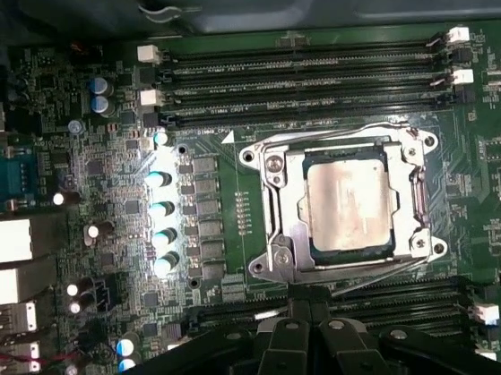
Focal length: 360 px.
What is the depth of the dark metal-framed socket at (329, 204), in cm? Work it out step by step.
True span ≈ 8.2 cm
Edge pixels: (263, 210), (424, 196)
Span in the image = sqrt((424 - 263)^2 + (210 - 196)^2) = 162 px
Distance from the camera = focal length * true span / span in the image = 360 * 8.2 / 162 = 18.2 cm
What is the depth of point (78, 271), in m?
0.173
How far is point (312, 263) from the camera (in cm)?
17.5
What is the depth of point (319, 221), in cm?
17.5
